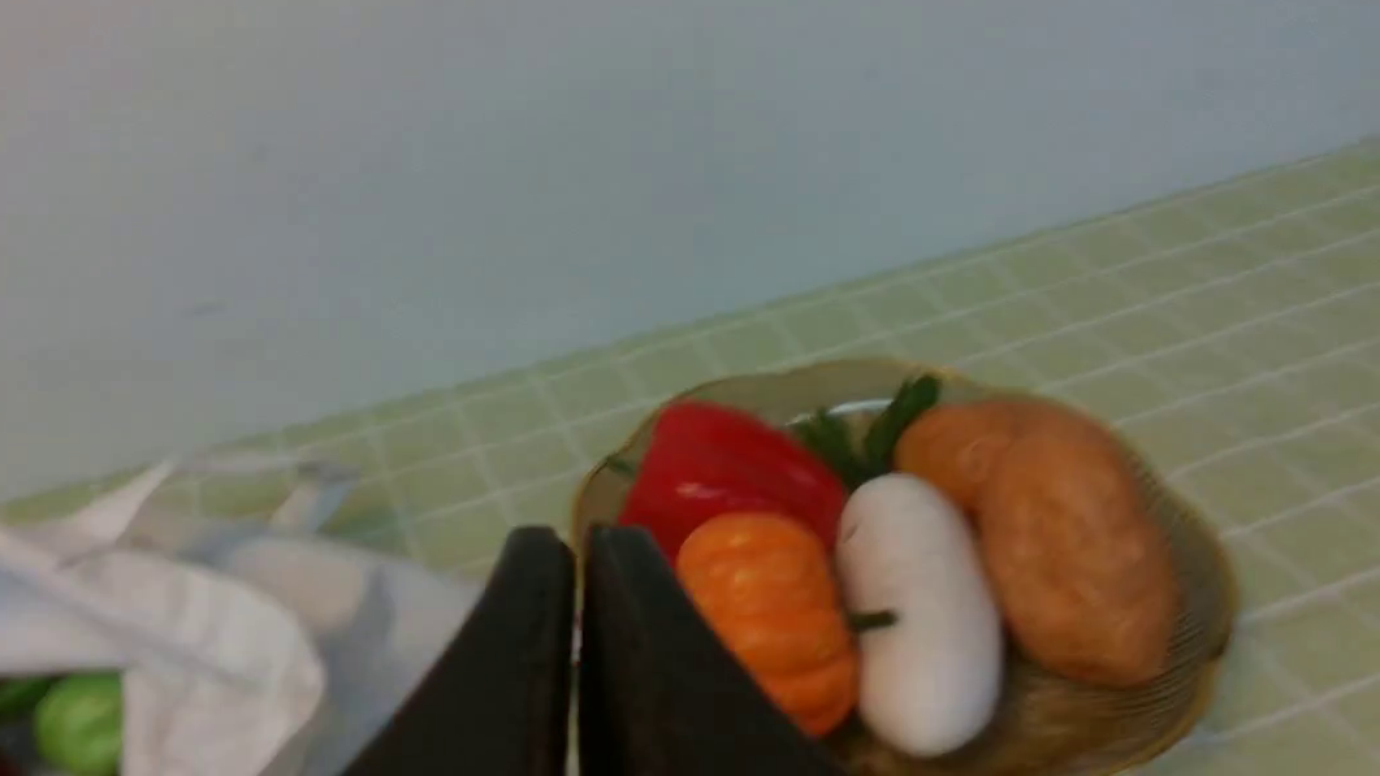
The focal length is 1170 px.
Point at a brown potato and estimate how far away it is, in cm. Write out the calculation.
Position in the image: (1076, 556)
Endpoints: (1028, 430), (1126, 686)
Apparent size = sqrt((1126 - 1028)**2 + (686 - 430)**2) = 274 px
True size ~ 9.8 cm
Depth = focal length * true size / apparent size = 1170 * 9.8 / 274 = 41.8 cm
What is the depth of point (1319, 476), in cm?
54.1
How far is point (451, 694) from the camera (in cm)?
8.3
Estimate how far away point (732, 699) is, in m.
0.082
